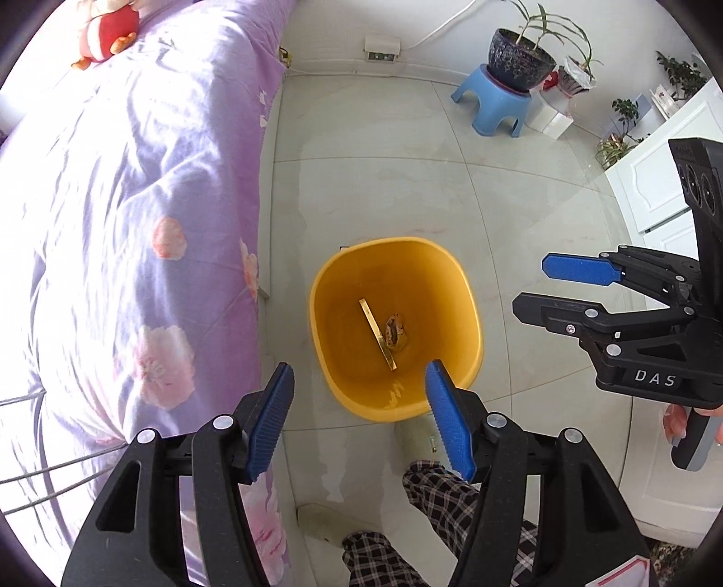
The surface at column 499, row 129 lies at roughly 92 centimeters from the camera.
Relative to the camera, the surface at column 226, row 77 sits at a depth of 27 centimeters.
Measured from the camera, the surface at column 319, row 511 is 56 centimeters away.
Out of the surface at column 426, row 234 and the surface at column 341, row 325, closest to the camera is the surface at column 341, row 325.
